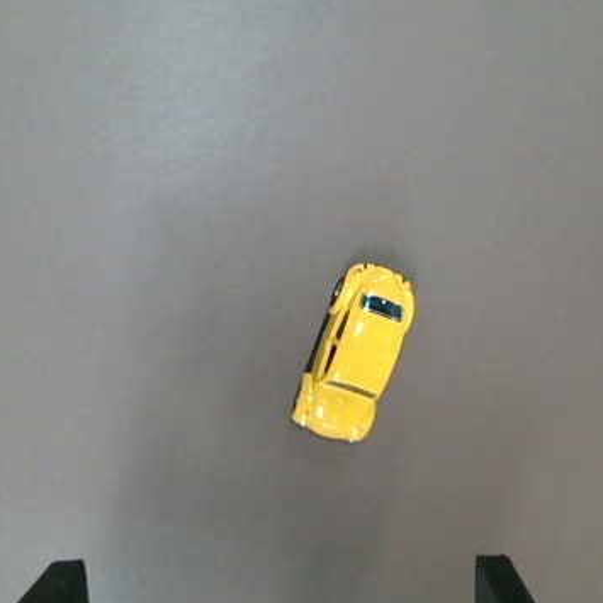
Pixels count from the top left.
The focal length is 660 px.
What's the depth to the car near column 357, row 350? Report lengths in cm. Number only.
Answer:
37.4
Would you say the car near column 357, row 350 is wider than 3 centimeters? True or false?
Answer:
True.
